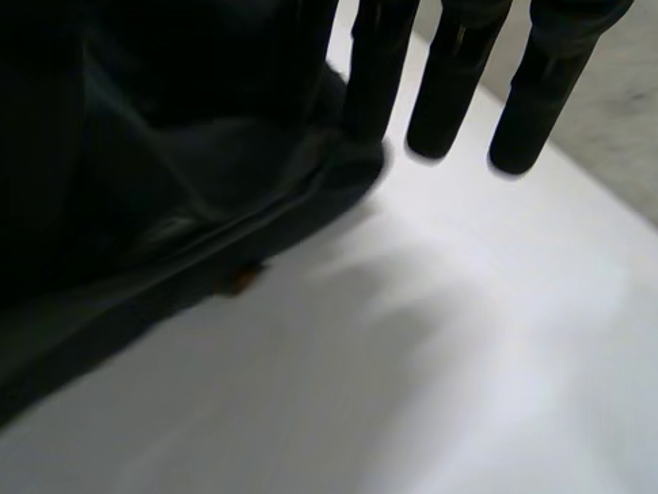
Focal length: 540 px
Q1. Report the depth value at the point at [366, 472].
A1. 14.2 cm.

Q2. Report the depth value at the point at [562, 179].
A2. 46.6 cm.

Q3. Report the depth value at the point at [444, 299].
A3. 22.6 cm.

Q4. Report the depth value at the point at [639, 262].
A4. 40.4 cm.

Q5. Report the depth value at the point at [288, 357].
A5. 15.8 cm.

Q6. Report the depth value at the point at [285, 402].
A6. 14.6 cm.

